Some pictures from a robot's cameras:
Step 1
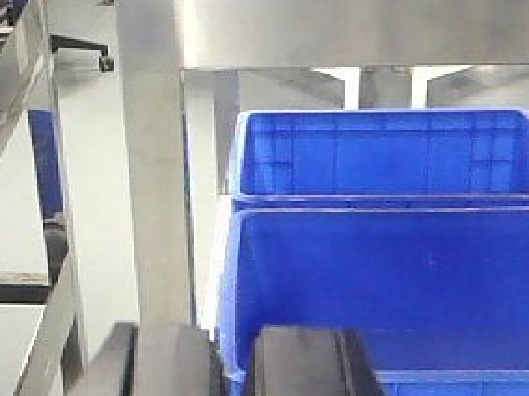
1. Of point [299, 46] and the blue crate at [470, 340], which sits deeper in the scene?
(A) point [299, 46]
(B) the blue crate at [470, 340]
(B) the blue crate at [470, 340]
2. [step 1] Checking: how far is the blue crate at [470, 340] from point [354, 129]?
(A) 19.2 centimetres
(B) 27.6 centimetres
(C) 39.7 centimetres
(C) 39.7 centimetres
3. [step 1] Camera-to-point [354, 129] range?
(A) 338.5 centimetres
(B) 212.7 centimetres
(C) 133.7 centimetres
(C) 133.7 centimetres
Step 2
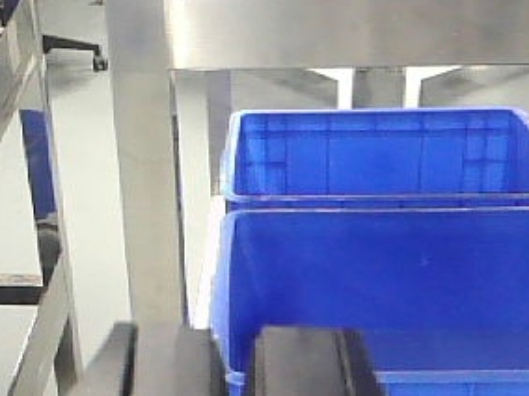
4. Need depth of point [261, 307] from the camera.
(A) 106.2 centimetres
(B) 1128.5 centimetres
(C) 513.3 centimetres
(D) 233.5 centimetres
(A) 106.2 centimetres
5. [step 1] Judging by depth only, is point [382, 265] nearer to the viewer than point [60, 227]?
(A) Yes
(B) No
(A) Yes
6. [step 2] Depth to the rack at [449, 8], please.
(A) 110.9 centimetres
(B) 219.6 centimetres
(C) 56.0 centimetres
(C) 56.0 centimetres
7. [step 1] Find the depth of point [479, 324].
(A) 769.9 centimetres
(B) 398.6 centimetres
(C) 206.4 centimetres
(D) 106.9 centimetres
(D) 106.9 centimetres
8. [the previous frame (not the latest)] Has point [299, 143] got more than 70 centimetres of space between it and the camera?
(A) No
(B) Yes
(B) Yes
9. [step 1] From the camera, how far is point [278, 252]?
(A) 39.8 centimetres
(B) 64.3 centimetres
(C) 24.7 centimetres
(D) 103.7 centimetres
(D) 103.7 centimetres
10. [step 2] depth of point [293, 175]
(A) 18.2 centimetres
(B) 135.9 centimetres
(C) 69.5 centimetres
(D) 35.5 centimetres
(B) 135.9 centimetres
